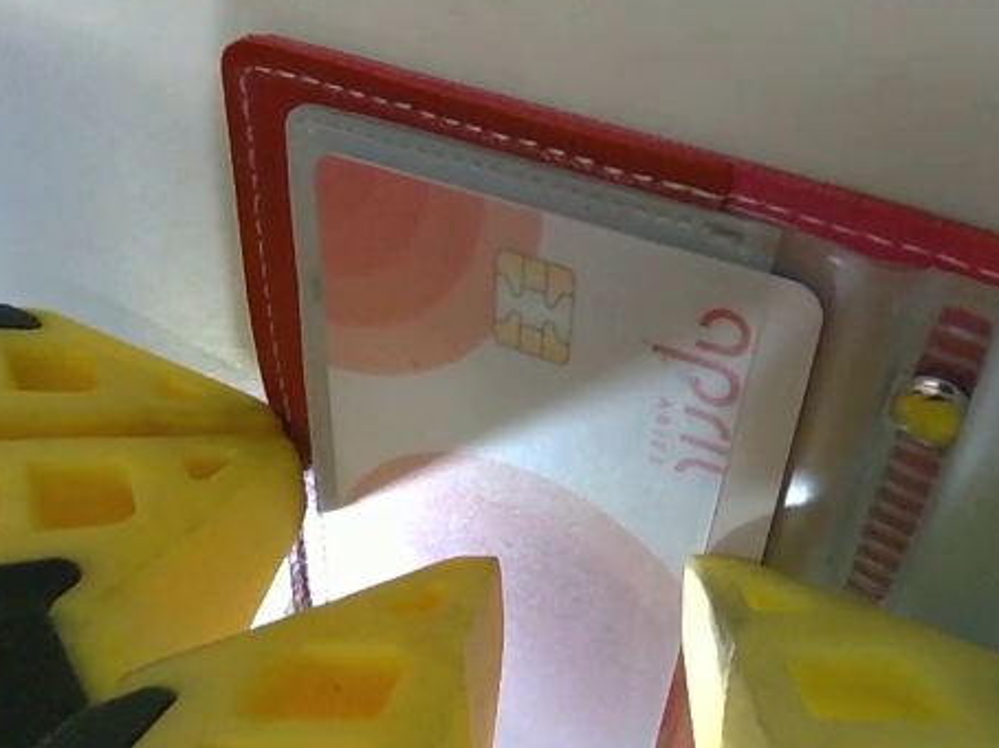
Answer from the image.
Operator: what sideways move puts the gripper in line with the card holder located at (997, 377)?
[a] right by 0.032 m
[b] left by 0.032 m
Robot: [a]
Operator: wrist view, how much up or down to line the jaws with the card holder located at (997, 377)?
[a] down by 0.035 m
[b] up by 0.035 m
Robot: [b]
